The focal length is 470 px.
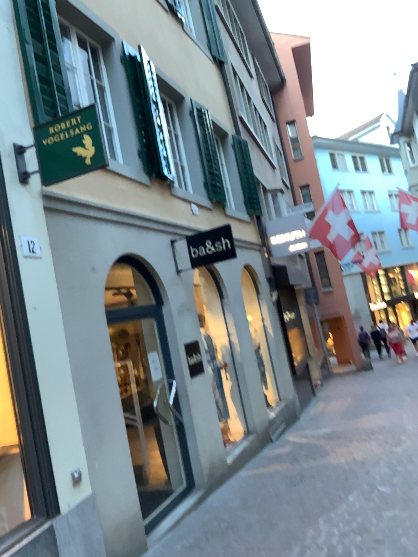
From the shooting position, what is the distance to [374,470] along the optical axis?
4730 millimetres

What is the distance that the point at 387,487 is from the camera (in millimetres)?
4262

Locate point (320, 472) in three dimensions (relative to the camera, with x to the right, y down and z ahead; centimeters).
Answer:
(118, 210, 495)

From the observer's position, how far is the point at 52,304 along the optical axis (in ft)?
11.4

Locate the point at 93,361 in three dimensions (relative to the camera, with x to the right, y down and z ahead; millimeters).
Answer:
(-934, 725, 3834)

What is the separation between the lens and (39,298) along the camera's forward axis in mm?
3363

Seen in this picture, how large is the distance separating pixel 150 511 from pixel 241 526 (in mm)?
929

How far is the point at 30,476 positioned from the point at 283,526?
6.78ft

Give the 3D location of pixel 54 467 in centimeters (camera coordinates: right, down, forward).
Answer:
(-103, 131, 314)

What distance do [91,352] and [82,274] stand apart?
0.66m

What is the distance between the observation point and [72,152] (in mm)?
3344

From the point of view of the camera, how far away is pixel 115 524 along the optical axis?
3631 mm

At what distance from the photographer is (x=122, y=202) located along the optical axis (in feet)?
15.5

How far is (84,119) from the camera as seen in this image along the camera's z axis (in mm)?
3389

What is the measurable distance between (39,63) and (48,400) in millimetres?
2783

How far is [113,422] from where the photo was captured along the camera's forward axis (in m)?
3.92

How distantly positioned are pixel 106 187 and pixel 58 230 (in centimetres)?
112
